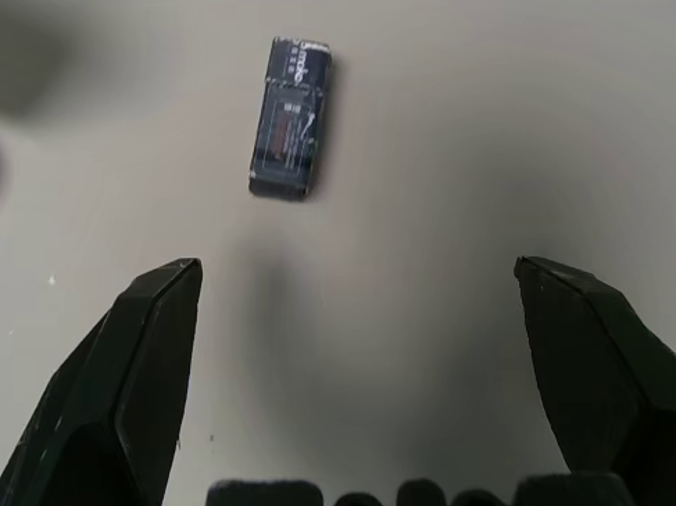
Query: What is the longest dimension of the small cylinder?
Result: 43 mm
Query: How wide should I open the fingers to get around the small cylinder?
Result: 17 mm
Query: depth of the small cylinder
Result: 148 mm
